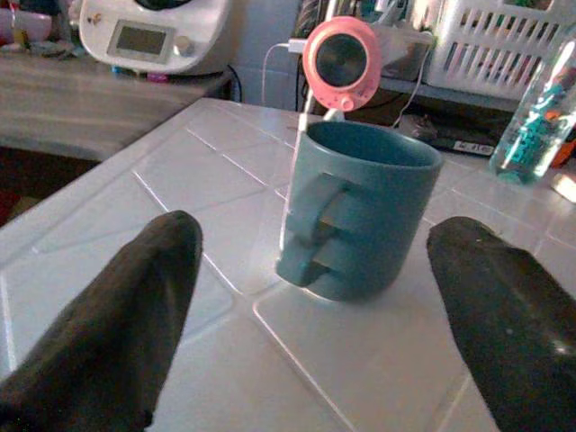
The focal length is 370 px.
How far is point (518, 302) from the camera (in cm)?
6.5
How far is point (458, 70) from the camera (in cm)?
63.7
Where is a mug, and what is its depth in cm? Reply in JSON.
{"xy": [360, 211], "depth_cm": 18.6}
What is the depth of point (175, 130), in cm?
44.5
